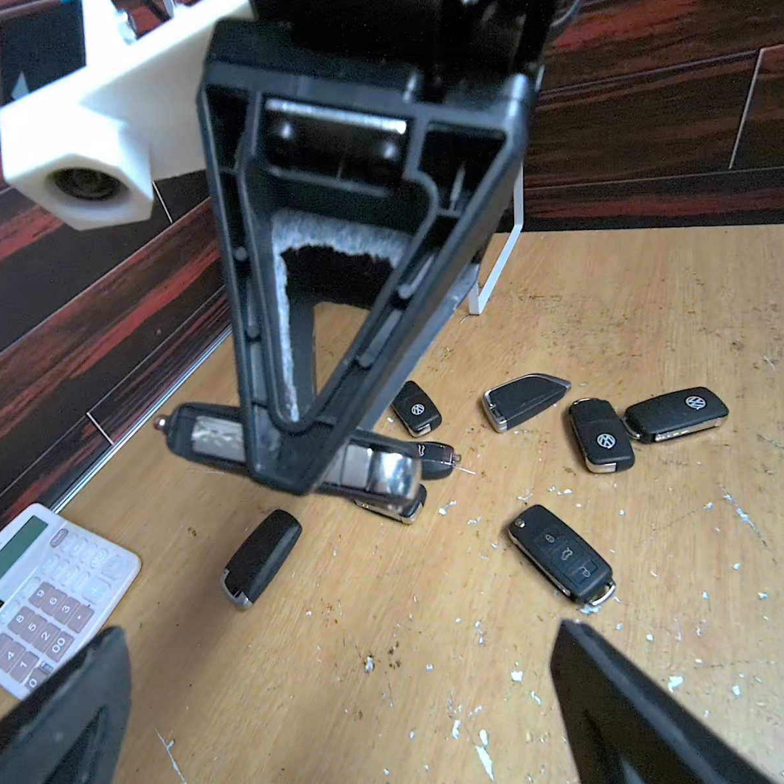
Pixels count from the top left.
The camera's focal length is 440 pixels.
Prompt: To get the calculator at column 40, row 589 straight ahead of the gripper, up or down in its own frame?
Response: Down

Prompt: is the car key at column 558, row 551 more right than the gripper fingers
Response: Yes

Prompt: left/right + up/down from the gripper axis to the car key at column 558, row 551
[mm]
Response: Right by 146 mm, then down by 127 mm

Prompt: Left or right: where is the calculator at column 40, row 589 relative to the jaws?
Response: Left

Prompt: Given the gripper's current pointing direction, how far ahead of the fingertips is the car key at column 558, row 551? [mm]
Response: 153 mm

